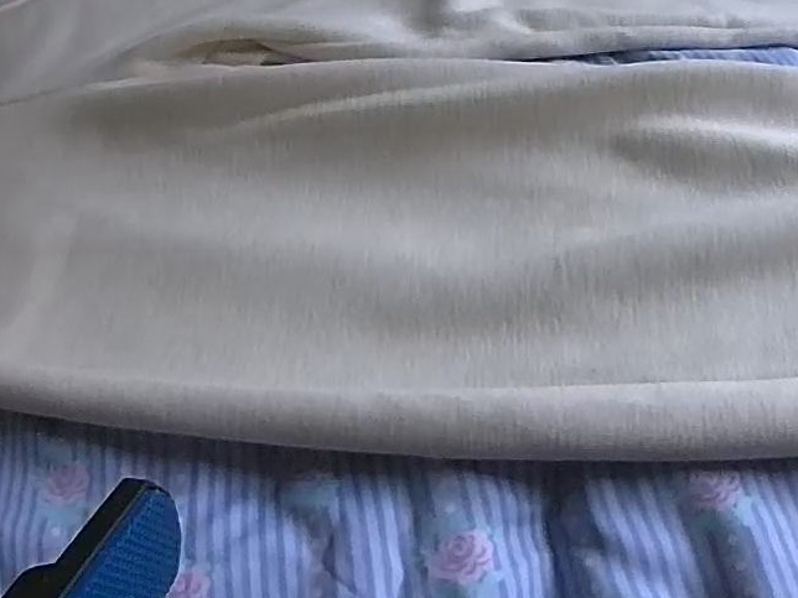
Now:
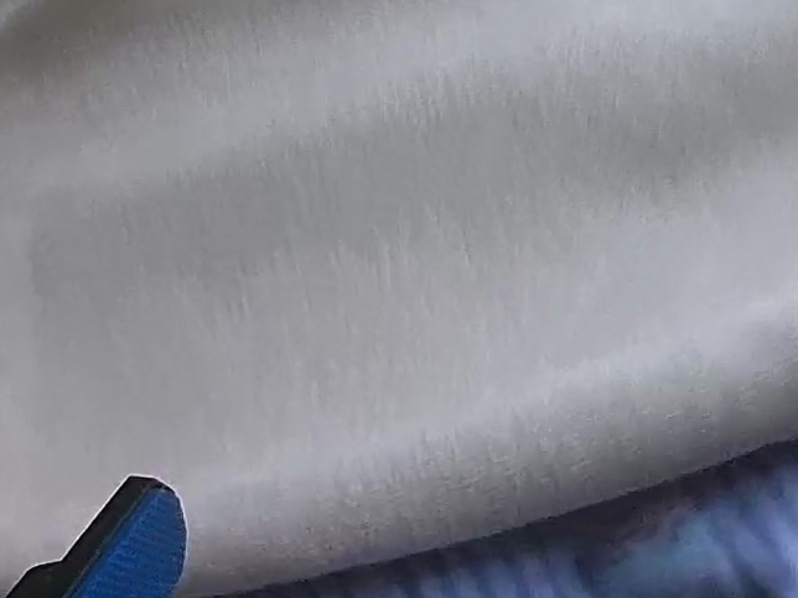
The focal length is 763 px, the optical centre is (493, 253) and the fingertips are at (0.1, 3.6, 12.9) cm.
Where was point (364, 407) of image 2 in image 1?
[211, 375]
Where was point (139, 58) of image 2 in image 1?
[169, 163]
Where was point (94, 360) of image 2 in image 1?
[87, 305]
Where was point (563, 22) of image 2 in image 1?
[380, 241]
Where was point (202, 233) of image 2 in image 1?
[168, 271]
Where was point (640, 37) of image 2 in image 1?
[409, 261]
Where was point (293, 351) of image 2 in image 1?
[189, 340]
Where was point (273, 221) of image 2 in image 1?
[205, 280]
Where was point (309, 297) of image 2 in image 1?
[207, 321]
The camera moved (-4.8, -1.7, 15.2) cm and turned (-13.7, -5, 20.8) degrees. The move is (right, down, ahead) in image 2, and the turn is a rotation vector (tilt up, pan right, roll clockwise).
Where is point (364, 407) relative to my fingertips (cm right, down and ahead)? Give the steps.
In image 1: (211, 375)
Lens distortion: too large to triangulate
Depth ~ 13.6 cm
Right of the camera = (x - centre x) * depth / focal length = (364 - 493) * 13.6 / 763 = -2.3 cm
Down from the camera = (y - centre y) * depth / focal length = (407 - 253) * 13.6 / 763 = 2.7 cm
Offset = (right, down, depth) - fingertips = (-2.3, 2.7, 13.6) - (0.1, 3.6, 12.9) = (-2.4, -0.9, 0.7) cm
Between the fingers? maybe
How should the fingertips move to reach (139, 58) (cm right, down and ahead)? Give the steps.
In image 1: (169, 163)
Lens distortion: noticeable, but triangulation still works here
Corrected for the turn = (169, 163) rotated by (13.7, 5, -20.8) degrees = (190, 93)
Shift in x = 190 - 139 = 51 px
Pixels from centre = 190 - 493 = -303 px
Depth = (focal length * move right - pixels from centre * move ahead) / shift = (763 * (-4.8) - (-303) * 15.2) / 51 = (-3662.4 - (-4605.6)) / 51 = 943.2 / 51 = 18.5 cm
Right of the camera ~ -9.5 cm
Down from the camera ~ -5.3 cm
Offset = (right, down, depth) - fingertips = (-9.5, -5.3, 18.5) - (0.1, 3.6, 12.9) = (-9.6, -8.9, 5.6) cm
Between the fingers? no
